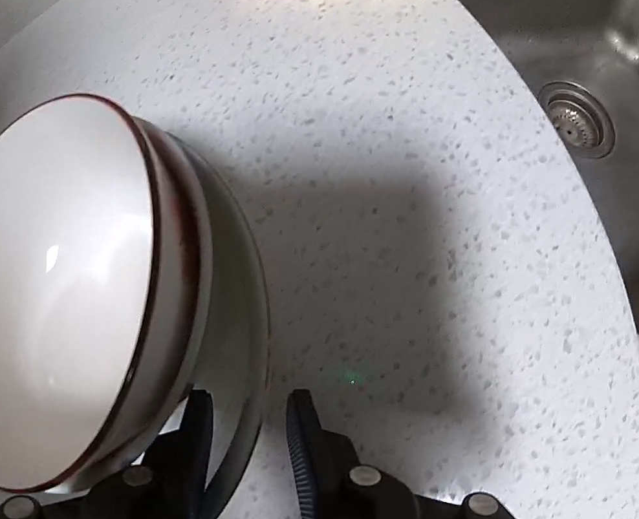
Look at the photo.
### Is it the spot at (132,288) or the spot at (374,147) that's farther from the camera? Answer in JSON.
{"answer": "spot at (374,147)"}

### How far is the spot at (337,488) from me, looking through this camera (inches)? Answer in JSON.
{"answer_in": 2.8}

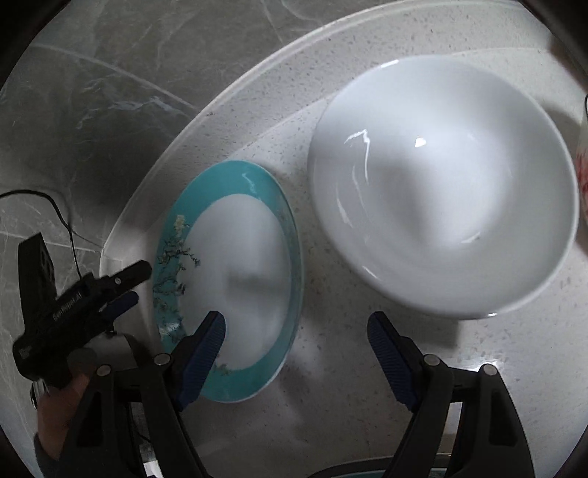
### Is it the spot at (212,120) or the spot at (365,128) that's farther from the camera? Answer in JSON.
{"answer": "spot at (212,120)"}

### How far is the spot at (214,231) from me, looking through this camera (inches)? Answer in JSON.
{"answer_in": 8.8}

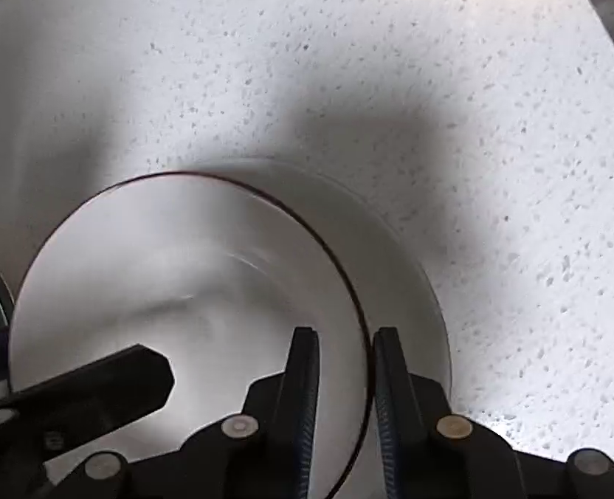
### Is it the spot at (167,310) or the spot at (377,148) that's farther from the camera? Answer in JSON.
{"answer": "spot at (377,148)"}

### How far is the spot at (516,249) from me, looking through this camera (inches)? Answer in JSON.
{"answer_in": 7.8}

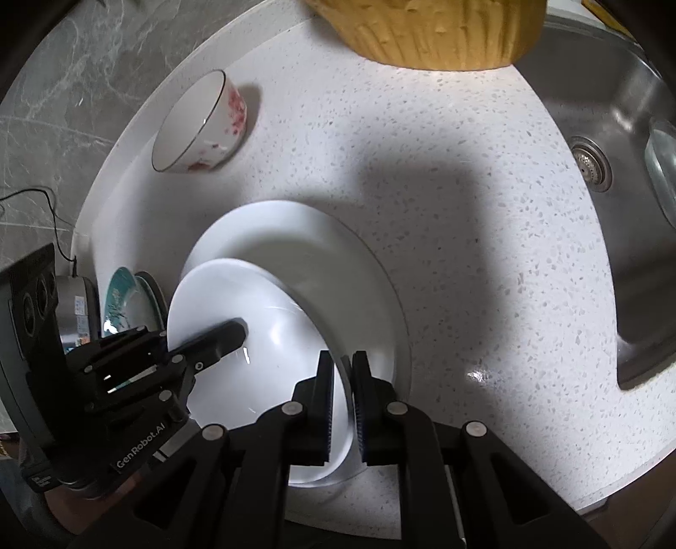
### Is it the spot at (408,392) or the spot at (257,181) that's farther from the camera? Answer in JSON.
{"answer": "spot at (257,181)"}

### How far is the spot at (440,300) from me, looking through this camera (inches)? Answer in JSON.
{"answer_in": 5.9}

